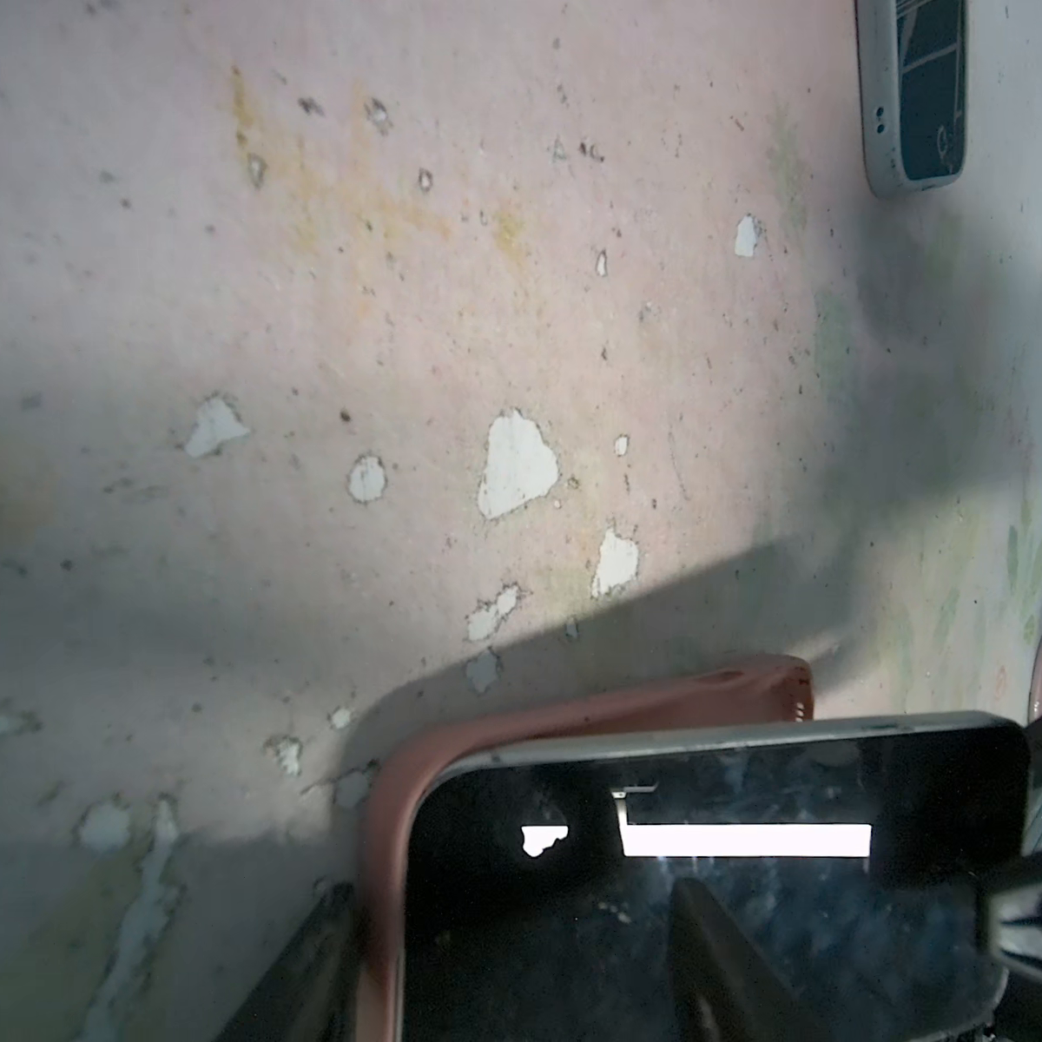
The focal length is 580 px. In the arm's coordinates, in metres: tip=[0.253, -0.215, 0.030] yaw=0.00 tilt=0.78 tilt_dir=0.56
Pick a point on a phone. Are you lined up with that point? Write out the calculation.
Phone: at (840, 827)
Going straight down, the gripper lands at: (507, 908)
Gap right in the image ≈ 0.066 m
Gap up in the image ≈ 0.001 m
Image right, in the arm's axes = (cos(yaw), sin(yaw)) = (cos(0.00), sin(0.00)) = (1.000, 0.000)
Image up, in the arm's axes = (-sin(yaw), cos(yaw)) = (0.000, 1.000)
Move = gap right · image right + gap up · image up = 0.066 · (1.000, 0.000) + 0.001 · (0.000, 1.000) = (0.066, 0.001) m
New position = tip + move = (0.253, -0.215) + (0.066, 0.001) = (0.319, -0.214) m
Distance to move = √(0.066² + 0.001²) = 0.066 m
Lined up (within 0.02 m)? 0.066 ≥ 0.02, so no
